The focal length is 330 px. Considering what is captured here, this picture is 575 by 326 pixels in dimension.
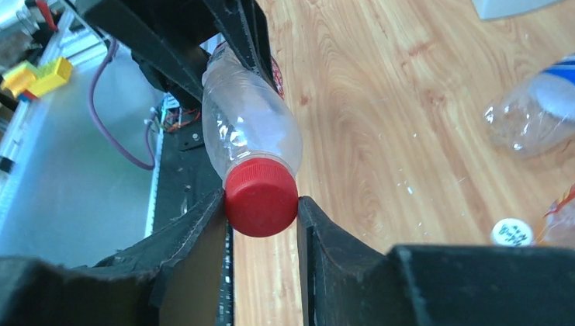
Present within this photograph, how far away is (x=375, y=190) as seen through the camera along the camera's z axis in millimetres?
374

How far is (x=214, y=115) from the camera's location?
0.18 meters

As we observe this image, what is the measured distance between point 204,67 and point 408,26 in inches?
14.61

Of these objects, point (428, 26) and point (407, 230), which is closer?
point (407, 230)

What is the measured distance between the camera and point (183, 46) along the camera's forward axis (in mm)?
208

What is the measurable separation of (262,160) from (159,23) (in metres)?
0.11

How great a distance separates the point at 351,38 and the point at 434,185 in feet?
0.88

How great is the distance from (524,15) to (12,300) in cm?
54.1

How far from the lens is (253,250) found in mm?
389

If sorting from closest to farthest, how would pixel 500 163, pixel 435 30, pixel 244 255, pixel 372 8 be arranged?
pixel 500 163, pixel 244 255, pixel 435 30, pixel 372 8

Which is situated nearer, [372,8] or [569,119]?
[569,119]

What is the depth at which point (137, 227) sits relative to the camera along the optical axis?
0.47 metres

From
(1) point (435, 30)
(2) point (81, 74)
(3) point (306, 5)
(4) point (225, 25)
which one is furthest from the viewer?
(2) point (81, 74)

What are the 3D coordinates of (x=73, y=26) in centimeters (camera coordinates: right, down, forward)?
(-62.3, -39.6, 93.3)

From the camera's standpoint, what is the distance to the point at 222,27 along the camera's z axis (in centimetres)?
18.8

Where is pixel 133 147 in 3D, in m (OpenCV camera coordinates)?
(-0.264, -0.027, 0.560)

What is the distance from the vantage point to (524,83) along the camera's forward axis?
1.074 feet

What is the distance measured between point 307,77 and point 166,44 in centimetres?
33.3

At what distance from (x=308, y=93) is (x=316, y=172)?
133 millimetres

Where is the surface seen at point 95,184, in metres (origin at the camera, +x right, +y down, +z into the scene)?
(-0.324, 0.036, 0.548)

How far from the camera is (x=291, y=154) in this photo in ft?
0.54

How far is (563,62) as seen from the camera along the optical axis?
12.72 inches

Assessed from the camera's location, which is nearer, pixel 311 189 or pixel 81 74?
pixel 311 189
